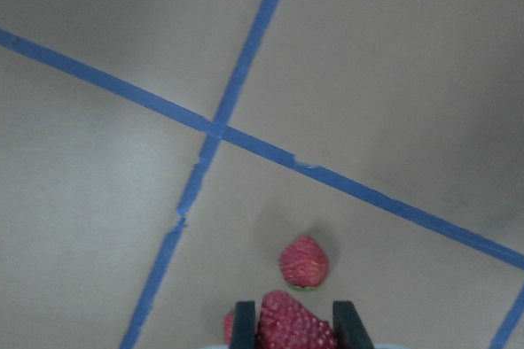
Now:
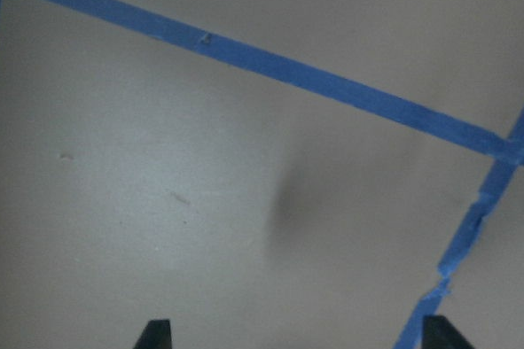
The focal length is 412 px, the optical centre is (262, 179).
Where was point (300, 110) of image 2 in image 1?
[78, 93]
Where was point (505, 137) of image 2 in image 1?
[211, 120]
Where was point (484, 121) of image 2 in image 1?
[198, 109]
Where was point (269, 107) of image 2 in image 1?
[57, 90]
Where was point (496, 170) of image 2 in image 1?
[208, 142]
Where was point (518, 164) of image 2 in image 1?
[220, 139]
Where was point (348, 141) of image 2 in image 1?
[111, 117]
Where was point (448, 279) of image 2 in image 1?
[182, 219]
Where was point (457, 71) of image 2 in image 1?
[179, 75]
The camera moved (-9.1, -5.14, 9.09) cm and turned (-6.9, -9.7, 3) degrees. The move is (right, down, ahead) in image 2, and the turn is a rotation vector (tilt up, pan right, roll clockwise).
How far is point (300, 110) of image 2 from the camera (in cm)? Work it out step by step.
Match in image 1: (78, 93)
Lens distortion: small
With the camera's turn undone = (78, 93) rotated by (6.9, 9.7, -3) degrees = (147, 54)
Parallax in x = 147 - 300 = -153 px
Pixels from centre = 147 - 262 = -115 px
Depth = (focal length * move right - pixels from centre * move ahead) / parallax = (412 * (-9.1) - (-115) * 9.09) / (-153) = (-3749.2 - (-1045.35)) / (-153) = -2703.85 / (-153) = 17.7 cm
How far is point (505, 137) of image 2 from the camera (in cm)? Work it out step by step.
Match in image 1: (211, 120)
Lens distortion: small
With the camera's turn undone = (211, 120) rotated by (6.9, 9.7, -3) degrees = (276, 70)
Parallax in x = 276 - 505 = -229 px
Pixels from centre = 276 - 262 = 14 px
Depth = (focal length * move right - pixels from centre * move ahead) / parallax = (412 * (-9.1) - 14 * 9.09) / (-229) = (-3749.2 - 127.26) / (-229) = -3876.46 / (-229) = 16.9 cm
